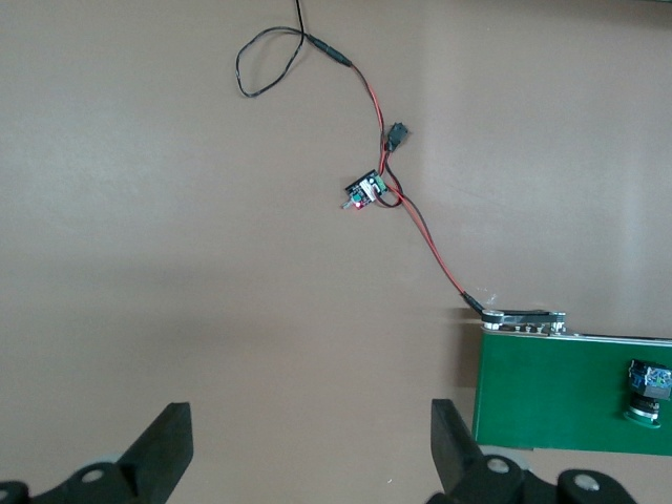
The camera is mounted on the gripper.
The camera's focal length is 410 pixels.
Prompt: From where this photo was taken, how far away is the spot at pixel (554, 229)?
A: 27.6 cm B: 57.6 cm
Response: B

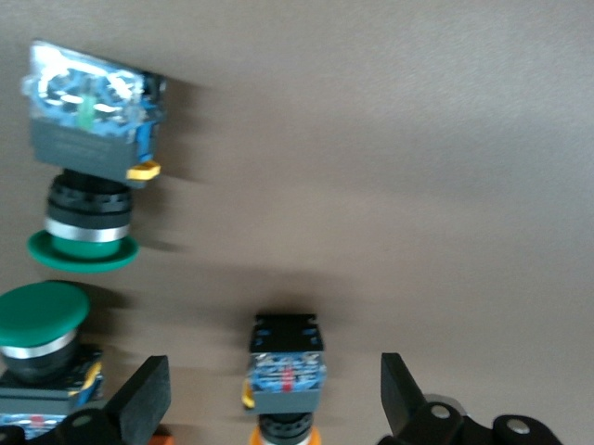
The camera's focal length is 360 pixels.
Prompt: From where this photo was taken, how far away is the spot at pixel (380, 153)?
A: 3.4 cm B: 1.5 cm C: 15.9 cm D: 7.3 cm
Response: C

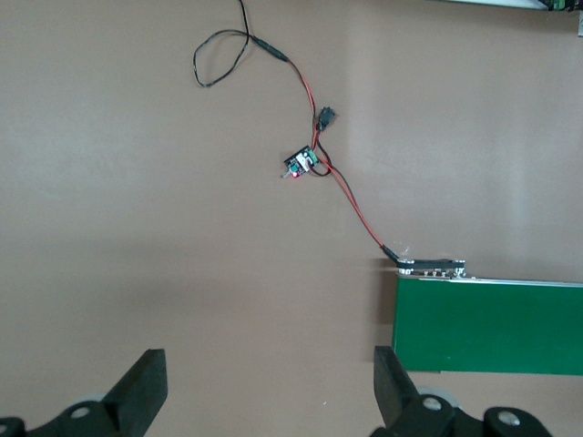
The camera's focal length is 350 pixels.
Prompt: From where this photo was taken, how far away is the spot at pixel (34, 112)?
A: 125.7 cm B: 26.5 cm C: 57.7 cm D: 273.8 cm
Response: C

